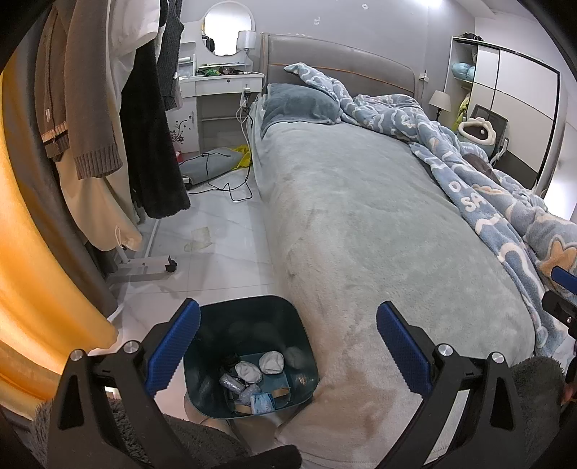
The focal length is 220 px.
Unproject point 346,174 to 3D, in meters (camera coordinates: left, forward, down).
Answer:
(-0.148, 0.510, -0.155)

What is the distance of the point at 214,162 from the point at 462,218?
4.516ft

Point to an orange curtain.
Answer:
(32, 252)

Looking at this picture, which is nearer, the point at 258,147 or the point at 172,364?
the point at 172,364

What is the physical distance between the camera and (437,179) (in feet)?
1.720

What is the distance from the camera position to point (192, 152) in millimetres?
1527

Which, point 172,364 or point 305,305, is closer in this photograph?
point 172,364

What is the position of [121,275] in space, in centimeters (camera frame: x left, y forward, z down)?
(68.6, 72.8, 15.8)

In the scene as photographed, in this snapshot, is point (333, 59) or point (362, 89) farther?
point (362, 89)

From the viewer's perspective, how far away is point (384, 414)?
0.503 feet

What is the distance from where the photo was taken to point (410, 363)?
0.219ft

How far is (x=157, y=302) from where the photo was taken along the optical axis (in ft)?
2.209

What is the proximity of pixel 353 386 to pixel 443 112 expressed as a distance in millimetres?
2930

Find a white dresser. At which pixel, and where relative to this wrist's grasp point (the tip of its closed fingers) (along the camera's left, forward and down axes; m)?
(220, 87), offset (0.462, 1.118, -1.100)

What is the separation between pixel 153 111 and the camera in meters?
0.410

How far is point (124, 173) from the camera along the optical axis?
1.308 feet

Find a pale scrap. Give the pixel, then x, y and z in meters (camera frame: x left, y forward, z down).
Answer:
(198, 240), at (0.385, 0.932, 0.011)

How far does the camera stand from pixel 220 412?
0.346 metres

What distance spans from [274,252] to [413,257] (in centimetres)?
38.3

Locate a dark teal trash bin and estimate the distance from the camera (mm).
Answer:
(216,319), 426 mm

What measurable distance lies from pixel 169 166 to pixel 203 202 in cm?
64.9
